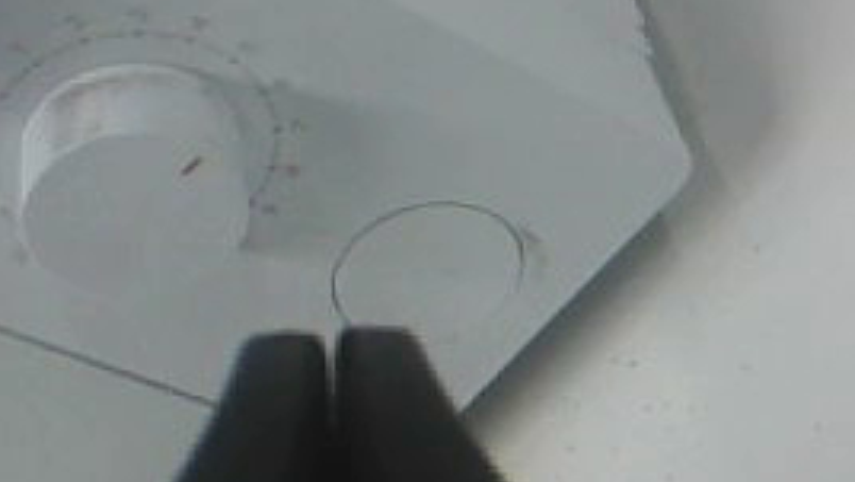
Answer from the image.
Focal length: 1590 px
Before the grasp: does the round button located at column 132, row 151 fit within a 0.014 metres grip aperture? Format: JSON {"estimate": false}
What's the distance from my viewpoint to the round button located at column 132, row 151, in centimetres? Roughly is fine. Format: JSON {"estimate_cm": 24}
